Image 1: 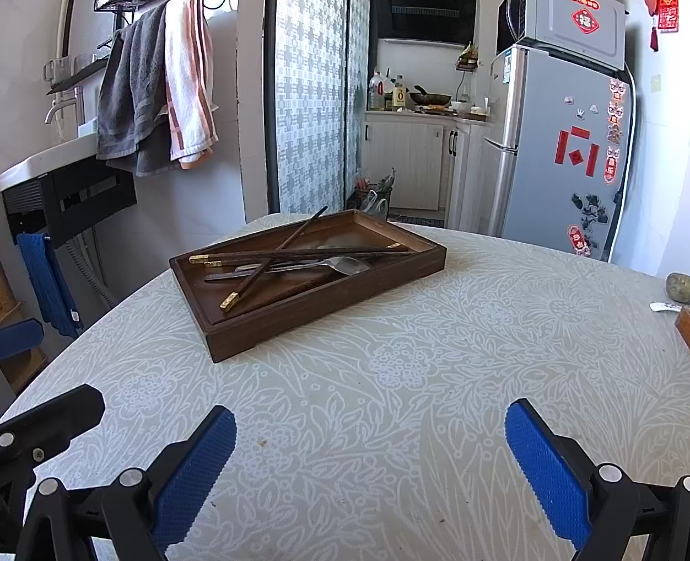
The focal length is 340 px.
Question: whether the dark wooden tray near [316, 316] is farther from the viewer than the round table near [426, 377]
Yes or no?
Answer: Yes

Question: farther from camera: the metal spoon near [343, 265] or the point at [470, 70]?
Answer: The point at [470, 70], by depth.

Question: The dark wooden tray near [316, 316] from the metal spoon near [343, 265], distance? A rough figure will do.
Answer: I'd say 66 millimeters.

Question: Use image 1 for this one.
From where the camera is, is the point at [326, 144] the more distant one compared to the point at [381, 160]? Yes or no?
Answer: No

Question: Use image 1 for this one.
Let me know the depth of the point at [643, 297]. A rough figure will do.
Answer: The point at [643, 297] sits about 335 millimeters away.

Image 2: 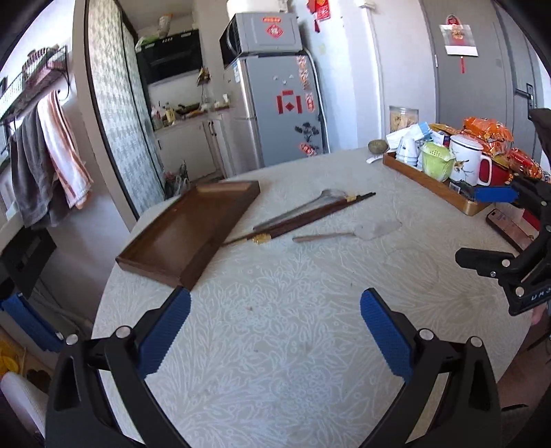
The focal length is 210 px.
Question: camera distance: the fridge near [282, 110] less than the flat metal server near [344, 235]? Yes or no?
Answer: No

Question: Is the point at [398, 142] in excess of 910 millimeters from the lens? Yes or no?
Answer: No

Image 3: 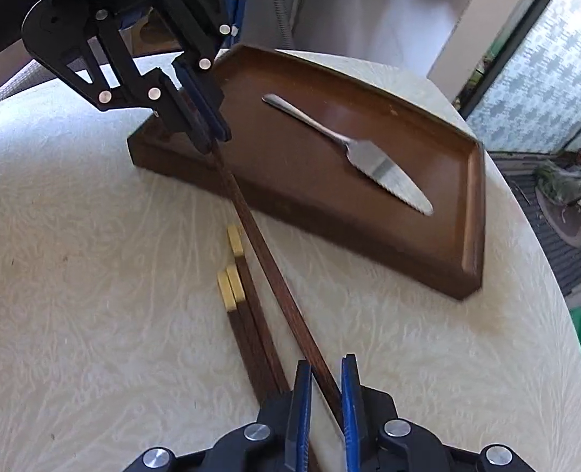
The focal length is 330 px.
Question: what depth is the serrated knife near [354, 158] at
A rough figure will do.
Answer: I'd say 255 millimeters.

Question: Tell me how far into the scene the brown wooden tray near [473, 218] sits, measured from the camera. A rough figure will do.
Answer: It's roughly 248 millimeters from the lens.

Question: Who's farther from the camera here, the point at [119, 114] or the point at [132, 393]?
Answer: The point at [119, 114] is farther.

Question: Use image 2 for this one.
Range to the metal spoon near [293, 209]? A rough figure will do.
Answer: 378 millimeters from the camera.

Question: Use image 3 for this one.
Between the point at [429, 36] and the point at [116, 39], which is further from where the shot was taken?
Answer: The point at [429, 36] is the farther one.

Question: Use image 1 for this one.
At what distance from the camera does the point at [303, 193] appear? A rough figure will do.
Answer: The camera is 1325 millimeters from the point at [303, 193].

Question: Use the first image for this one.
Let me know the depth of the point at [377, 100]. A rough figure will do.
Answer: Looks like 2036 millimeters.

